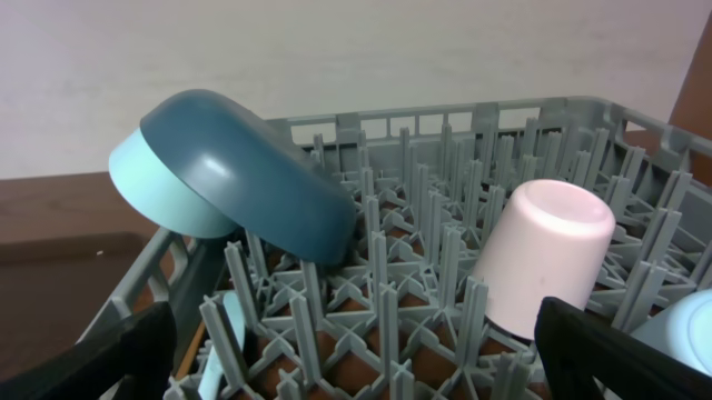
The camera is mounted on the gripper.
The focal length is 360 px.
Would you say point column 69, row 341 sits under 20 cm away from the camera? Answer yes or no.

No.

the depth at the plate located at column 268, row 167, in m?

0.243 m from the camera.

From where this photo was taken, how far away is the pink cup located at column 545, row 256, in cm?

Its depth is about 20.5 cm.

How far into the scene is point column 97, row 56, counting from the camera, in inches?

Roughly 21.0 in from the viewpoint.

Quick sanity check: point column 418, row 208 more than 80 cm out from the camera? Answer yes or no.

No.

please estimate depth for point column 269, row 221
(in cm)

Roughly 23.9 cm.

